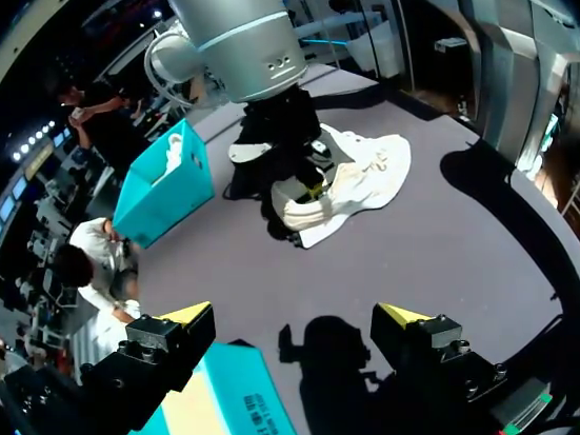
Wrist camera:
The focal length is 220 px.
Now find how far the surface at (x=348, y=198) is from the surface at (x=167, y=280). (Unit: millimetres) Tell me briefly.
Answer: Just about 464 millimetres.
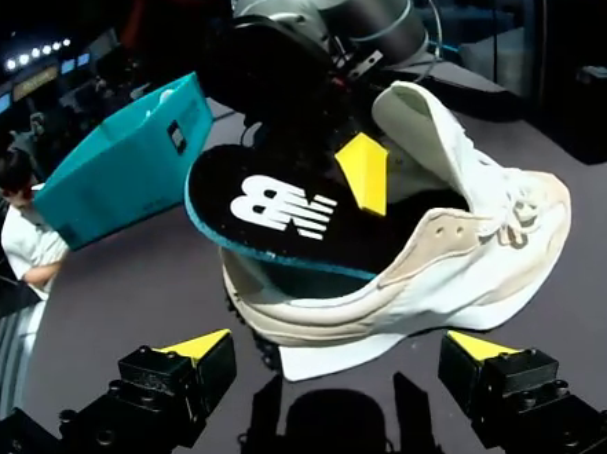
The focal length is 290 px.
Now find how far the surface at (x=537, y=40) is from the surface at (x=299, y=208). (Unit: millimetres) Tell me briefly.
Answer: Just about 1971 millimetres.
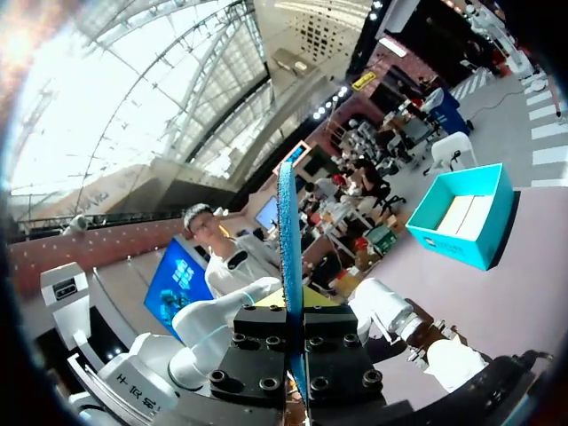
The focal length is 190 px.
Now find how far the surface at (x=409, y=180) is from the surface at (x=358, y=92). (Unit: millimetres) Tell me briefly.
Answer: Just about 3834 millimetres.
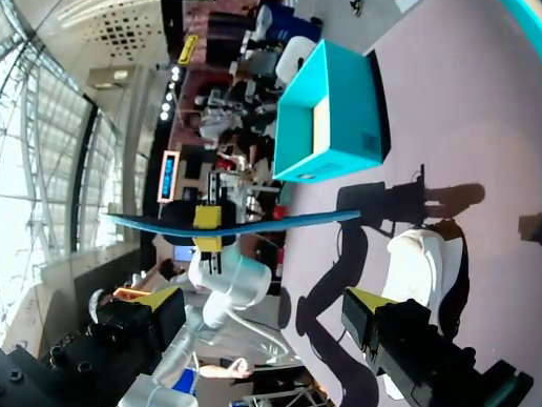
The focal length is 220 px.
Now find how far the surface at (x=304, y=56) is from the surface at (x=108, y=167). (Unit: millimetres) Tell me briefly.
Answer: Just about 6321 millimetres.
